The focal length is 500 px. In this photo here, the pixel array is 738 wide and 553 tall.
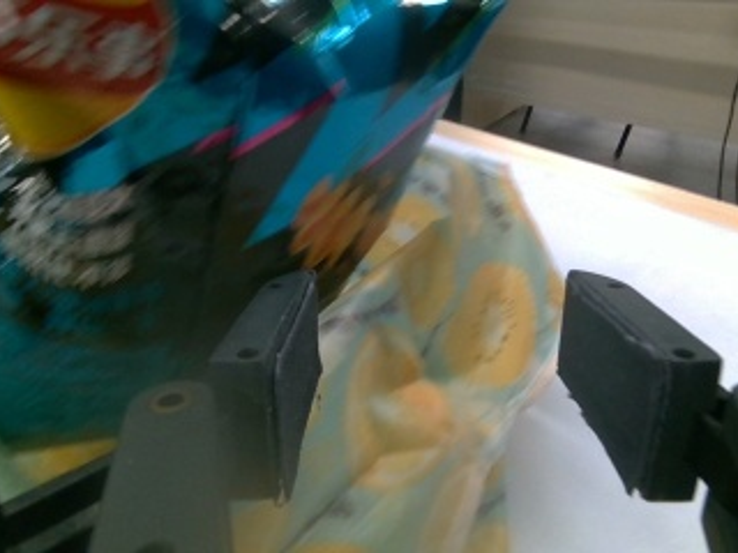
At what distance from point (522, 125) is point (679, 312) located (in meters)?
1.962

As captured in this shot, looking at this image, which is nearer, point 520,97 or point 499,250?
point 499,250

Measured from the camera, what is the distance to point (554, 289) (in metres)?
0.230

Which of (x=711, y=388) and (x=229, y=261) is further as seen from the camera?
(x=229, y=261)

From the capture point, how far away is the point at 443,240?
23.5cm

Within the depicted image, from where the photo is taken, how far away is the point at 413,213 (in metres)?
0.236

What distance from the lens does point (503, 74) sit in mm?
1629

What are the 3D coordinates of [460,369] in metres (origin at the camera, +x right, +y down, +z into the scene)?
(0.039, 0.040, 0.214)

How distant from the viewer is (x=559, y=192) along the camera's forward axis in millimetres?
434

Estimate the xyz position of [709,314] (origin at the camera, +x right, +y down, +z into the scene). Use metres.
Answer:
(0.212, 0.024, 0.300)

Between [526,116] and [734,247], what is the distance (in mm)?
1975

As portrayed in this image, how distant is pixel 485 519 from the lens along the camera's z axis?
231mm

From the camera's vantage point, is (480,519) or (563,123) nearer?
(480,519)

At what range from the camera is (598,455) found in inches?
9.71

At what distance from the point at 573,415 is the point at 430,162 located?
0.156m

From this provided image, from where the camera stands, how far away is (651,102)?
134.7cm

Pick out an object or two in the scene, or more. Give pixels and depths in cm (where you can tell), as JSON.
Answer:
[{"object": "chips bag", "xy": [137, 173]}, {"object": "cloth bag", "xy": [450, 312], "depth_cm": 22.6}]

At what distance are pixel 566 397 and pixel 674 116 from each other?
1.373 meters
